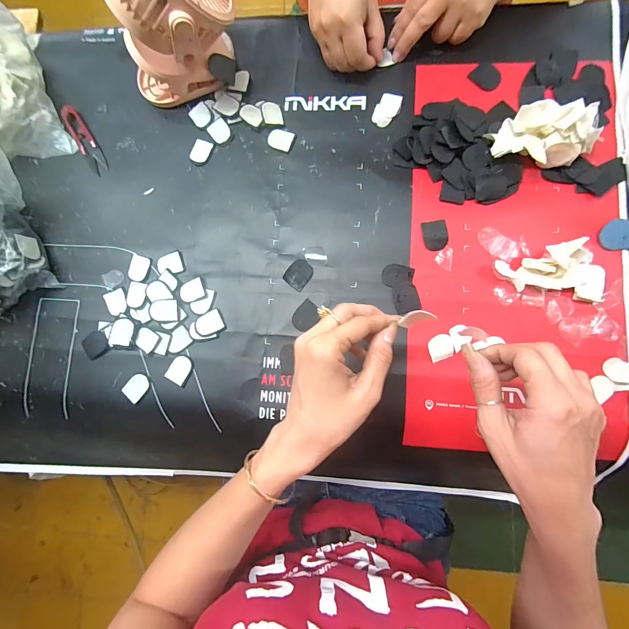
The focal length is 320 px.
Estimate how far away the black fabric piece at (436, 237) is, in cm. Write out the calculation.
Endpoints: (434, 221), (434, 251)
Actual size: about 3.4 cm
Size in pixels = 251 - 221 = 30 px
Distance from the camera = focal length * actual size / size in pixels = 320 * 3.4 / 30 = 36.3 cm
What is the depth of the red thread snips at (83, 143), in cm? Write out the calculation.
Endpoints: (63, 105), (103, 170)
Actual size: about 9.9 cm
Size in pixels = sqrt((103 - 63)^2 + (170 - 105)^2) = 76 px
Distance from the camera = focal length * actual size / size in pixels = 320 * 9.9 / 76 = 41.7 cm
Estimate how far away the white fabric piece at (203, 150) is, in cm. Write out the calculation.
Endpoints: (206, 140), (195, 164)
Actual size: about 3.3 cm
Size in pixels = sqrt((206 - 195)^2 + (164 - 140)^2) = 26 px
Distance from the camera = focal length * actual size / size in pixels = 320 * 3.3 / 26 = 40.6 cm
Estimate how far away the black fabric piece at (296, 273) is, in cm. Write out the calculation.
Endpoints: (308, 262), (289, 286)
Actual size: about 3.5 cm
Size in pixels = sqrt((308 - 289)^2 + (286 - 262)^2) = 31 px
Distance from the camera = focal length * actual size / size in pixels = 320 * 3.5 / 31 = 36.1 cm
